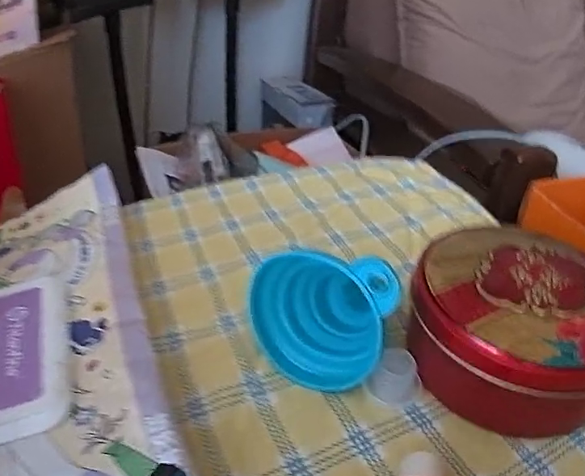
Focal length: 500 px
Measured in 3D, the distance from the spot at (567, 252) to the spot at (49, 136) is 25.1in.
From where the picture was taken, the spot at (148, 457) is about 6.3in away.
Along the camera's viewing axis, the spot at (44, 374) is 7.3in out.
